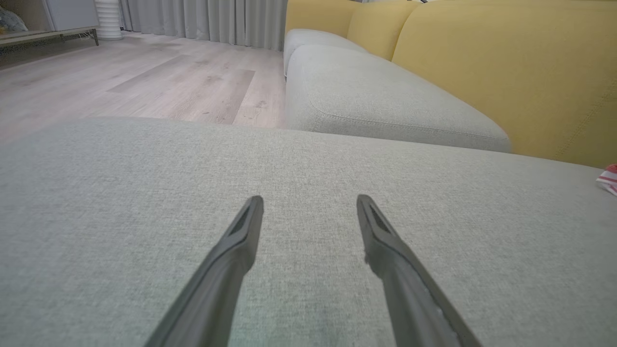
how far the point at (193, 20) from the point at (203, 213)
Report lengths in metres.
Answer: 3.650
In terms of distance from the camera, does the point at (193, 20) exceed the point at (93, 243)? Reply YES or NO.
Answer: YES
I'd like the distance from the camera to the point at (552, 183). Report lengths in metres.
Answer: 0.278
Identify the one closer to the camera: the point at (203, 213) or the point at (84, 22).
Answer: point at (203, 213)
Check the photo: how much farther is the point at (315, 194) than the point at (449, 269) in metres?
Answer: 0.045
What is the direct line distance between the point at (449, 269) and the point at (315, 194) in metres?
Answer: 0.106
